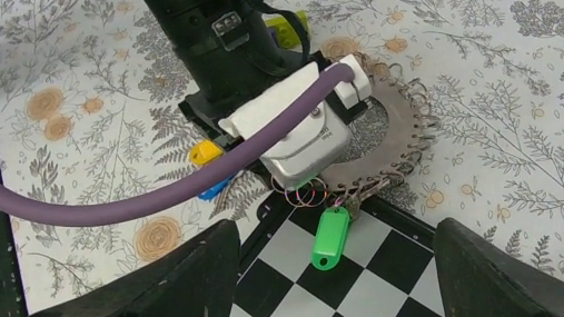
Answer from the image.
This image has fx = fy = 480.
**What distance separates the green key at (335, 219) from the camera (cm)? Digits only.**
35

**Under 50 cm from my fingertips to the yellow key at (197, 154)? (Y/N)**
Y

